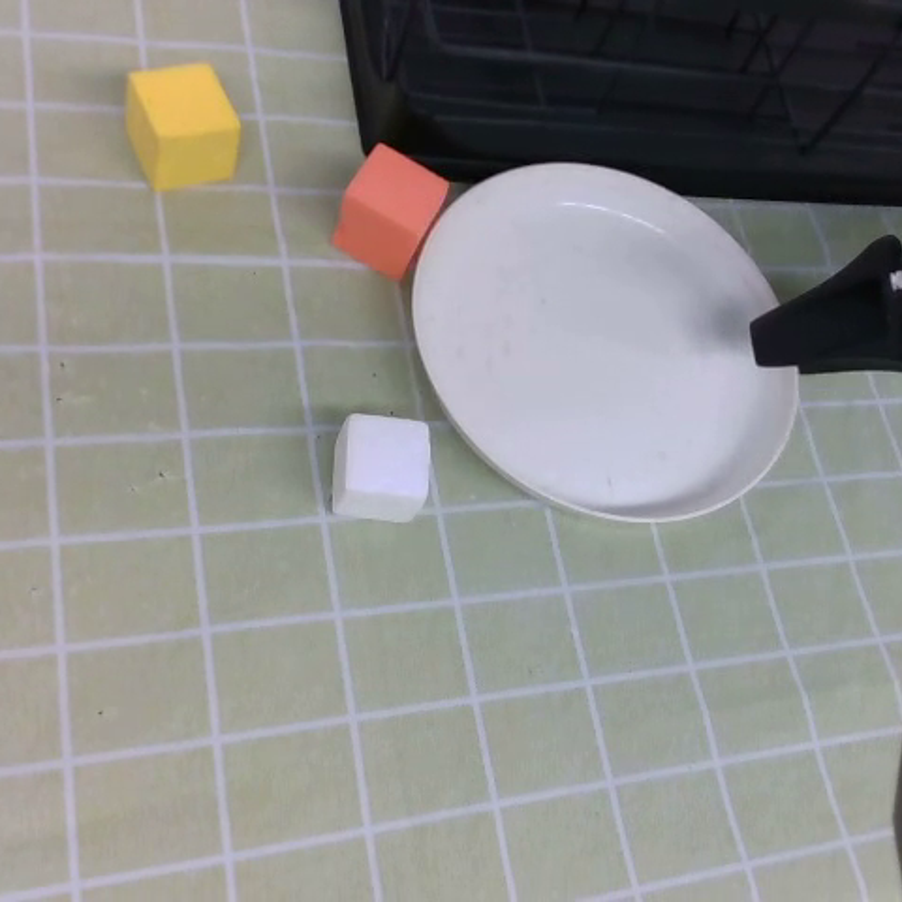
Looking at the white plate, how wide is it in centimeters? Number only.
19.4

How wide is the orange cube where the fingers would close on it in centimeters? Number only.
3.8

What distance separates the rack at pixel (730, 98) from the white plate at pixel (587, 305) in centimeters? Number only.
16.3

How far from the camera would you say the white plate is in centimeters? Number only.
57.0

